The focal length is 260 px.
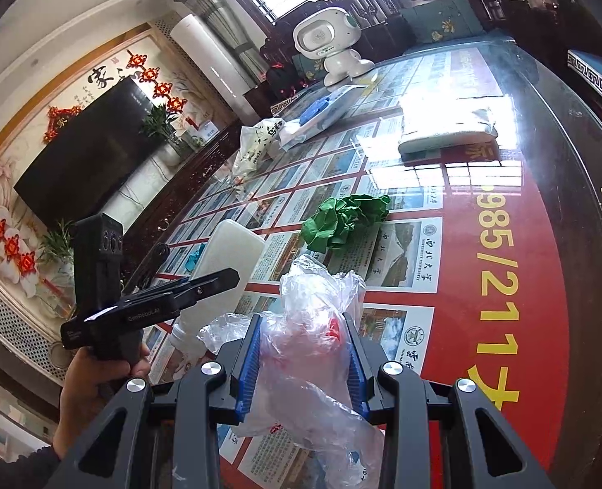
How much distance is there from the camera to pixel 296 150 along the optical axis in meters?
0.49

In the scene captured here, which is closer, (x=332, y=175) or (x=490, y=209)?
(x=490, y=209)

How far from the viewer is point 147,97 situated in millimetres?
1811

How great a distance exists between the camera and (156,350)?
0.965ft

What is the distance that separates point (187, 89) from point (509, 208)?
9.477 feet

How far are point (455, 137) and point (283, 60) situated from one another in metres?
2.36

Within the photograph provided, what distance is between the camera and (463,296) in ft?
0.45

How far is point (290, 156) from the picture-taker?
1.612ft

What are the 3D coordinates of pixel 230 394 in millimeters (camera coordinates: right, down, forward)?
(-22, 46, 67)

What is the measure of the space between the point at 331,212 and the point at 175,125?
2535 mm

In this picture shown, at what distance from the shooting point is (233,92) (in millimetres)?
2177

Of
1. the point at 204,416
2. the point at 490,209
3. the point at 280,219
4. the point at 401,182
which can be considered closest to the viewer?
the point at 204,416

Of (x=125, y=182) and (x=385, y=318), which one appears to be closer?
(x=385, y=318)

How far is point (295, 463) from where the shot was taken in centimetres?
11.7

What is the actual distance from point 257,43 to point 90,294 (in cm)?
274.7

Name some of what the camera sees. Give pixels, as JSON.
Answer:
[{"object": "crumpled clear plastic bag", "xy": [311, 335]}]

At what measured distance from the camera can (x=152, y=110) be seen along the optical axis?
1.79 meters

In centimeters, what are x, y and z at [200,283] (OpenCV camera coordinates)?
(-8.6, 3.3, 20.4)
